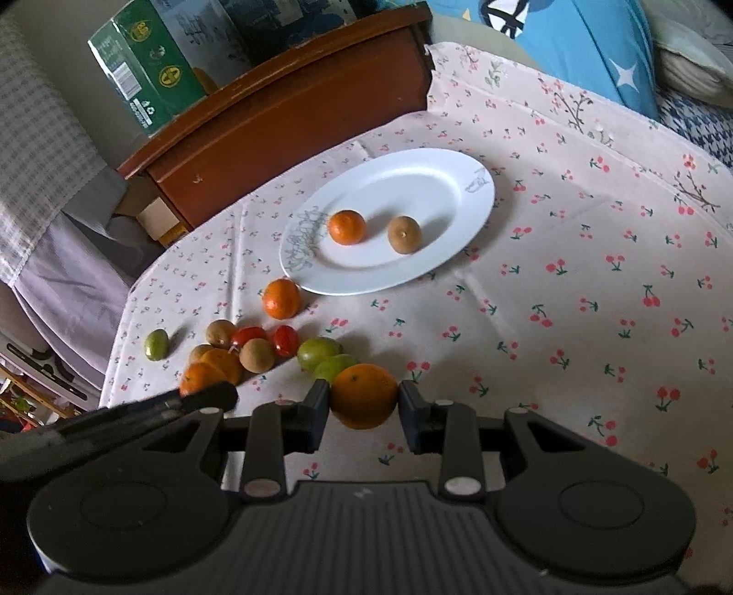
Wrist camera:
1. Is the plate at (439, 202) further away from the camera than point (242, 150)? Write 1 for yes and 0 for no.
0
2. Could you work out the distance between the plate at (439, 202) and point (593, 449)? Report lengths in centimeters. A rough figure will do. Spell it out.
Twenty-six centimetres
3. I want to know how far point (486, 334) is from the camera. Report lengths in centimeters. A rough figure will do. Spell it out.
Nineteen centimetres
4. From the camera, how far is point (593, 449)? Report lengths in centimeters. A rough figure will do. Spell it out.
Six centimetres
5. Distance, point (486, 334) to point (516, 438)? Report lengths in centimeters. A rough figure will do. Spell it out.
Thirteen centimetres
